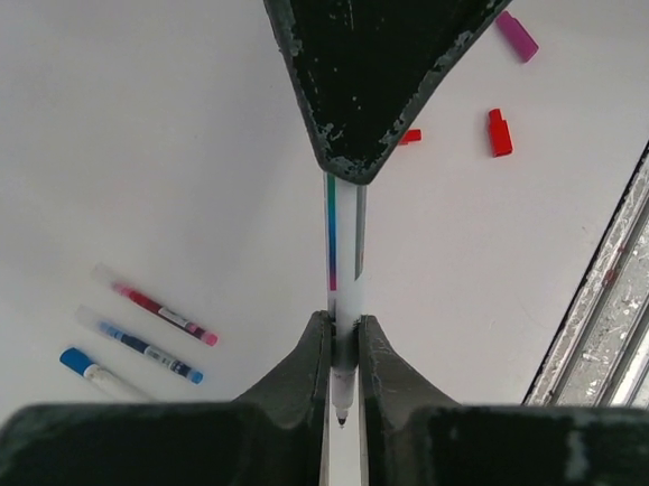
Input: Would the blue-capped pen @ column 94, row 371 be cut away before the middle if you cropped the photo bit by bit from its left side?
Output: yes
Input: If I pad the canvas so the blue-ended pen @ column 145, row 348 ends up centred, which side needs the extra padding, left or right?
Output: left
